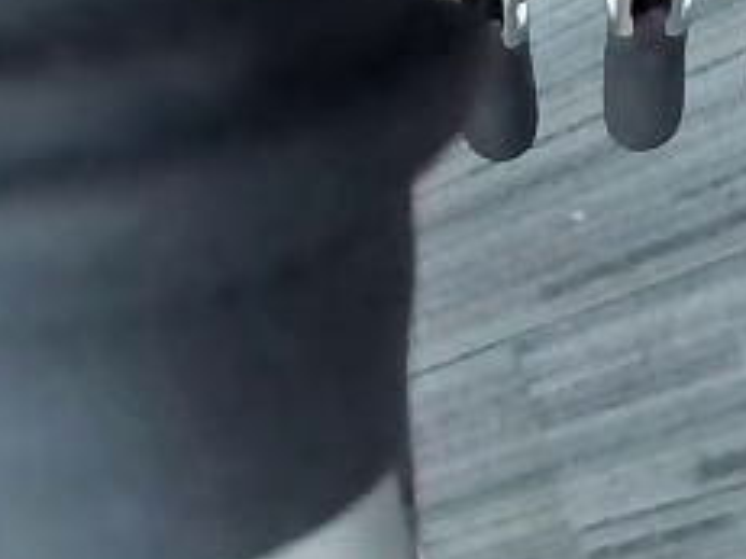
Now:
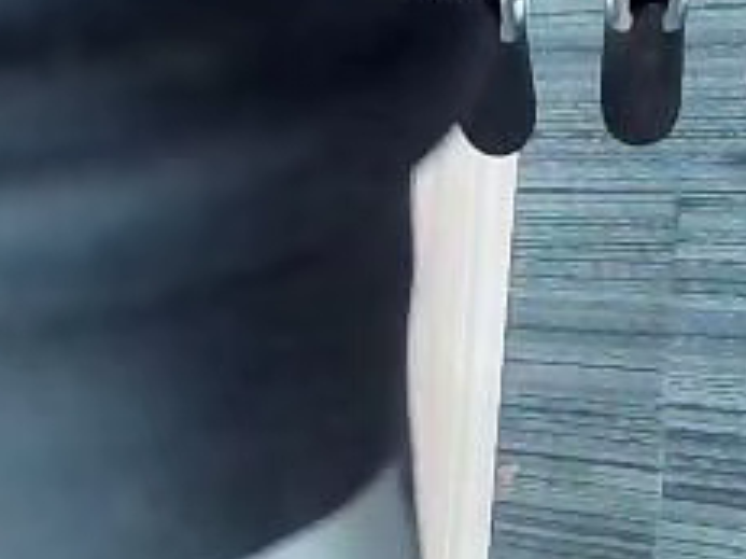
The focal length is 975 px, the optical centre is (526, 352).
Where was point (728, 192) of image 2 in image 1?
[553, 322]
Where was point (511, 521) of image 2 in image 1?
out of view
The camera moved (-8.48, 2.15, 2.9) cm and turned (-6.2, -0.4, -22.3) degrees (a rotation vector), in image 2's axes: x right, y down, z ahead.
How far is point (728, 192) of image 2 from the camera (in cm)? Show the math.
Same point in image 1: (553, 322)
Lens distortion: small
Corrected for the turn = (553, 322) rotated by (6.2, 0.4, 22.3) degrees = (590, 232)
Disparity in x = 590 - 728 = -138 px
Pixels from centre = 590 - 526 = 64 px
Depth = (focal length * move right - pixels from centre * move ahead) / disparity = (975 * (-8.48) - 64 * 2.9) / (-138) = (-8268 - 185.6) / (-138) = -8453.6 / (-138) = 61.3 cm
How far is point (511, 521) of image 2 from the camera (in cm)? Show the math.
Same point in image 1: out of view, so can't triangulate
Depth by eye ≈ 66.8 cm
